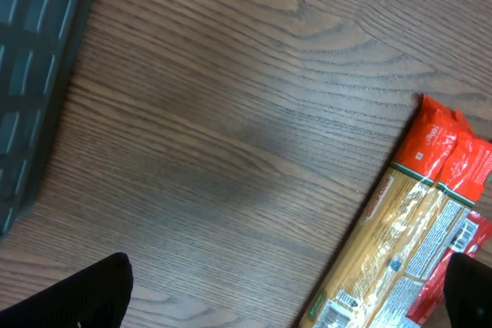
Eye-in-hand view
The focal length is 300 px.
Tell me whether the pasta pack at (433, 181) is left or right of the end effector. right
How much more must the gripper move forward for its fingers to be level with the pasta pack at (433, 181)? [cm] 15 cm
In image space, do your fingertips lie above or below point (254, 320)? above
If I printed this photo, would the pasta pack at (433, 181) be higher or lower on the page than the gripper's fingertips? higher
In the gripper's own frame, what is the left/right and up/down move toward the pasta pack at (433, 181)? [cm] right 13 cm and down 5 cm
